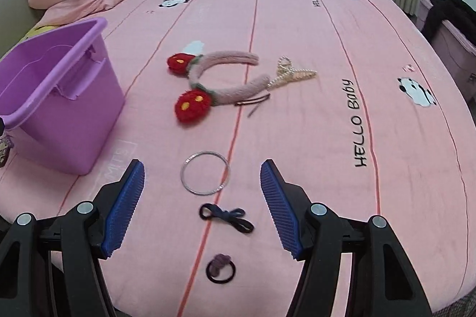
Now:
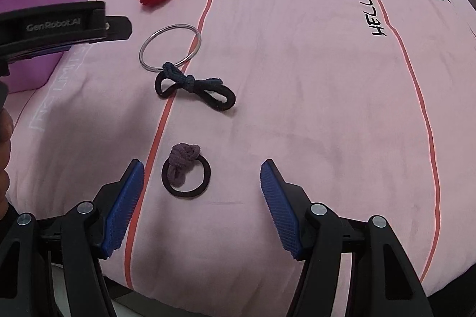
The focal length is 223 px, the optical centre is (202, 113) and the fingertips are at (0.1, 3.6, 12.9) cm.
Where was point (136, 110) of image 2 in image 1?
[183, 224]
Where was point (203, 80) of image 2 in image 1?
[233, 211]
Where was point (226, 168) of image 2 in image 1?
[245, 268]
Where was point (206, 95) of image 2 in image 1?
[235, 223]
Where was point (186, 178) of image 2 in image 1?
[220, 272]
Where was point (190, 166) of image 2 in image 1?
[223, 266]
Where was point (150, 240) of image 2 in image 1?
[196, 307]
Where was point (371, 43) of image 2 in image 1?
[352, 176]
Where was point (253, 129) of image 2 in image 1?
[263, 245]
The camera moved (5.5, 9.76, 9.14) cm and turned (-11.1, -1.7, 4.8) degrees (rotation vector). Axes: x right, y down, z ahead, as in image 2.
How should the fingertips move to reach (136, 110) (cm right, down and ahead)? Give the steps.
Same point in image 1: (183, 224)
Lens distortion: too large to triangulate
Depth by eye: about 19.9 cm
Right of the camera: about -6.2 cm
Down from the camera: about -0.3 cm
Offset = (right, down, depth) - fingertips = (-6.2, -0.3, 19.9) - (0.1, 3.6, 12.9) = (-6.3, -3.9, 7.0) cm
Between the fingers? no
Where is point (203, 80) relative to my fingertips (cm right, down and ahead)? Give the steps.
Same point in image 1: (233, 211)
Lens distortion: too large to triangulate
Depth by eye: about 18.4 cm
Right of the camera = (x - centre x) * depth / focal length = (203 - 202) * 18.4 / 223 = 0.1 cm
Down from the camera = (y - centre y) * depth / focal length = (80 - 113) * 18.4 / 223 = -2.7 cm
Offset = (right, down, depth) - fingertips = (0.1, -2.7, 18.4) - (0.1, 3.6, 12.9) = (0.0, -6.3, 5.5) cm
Between the fingers? no
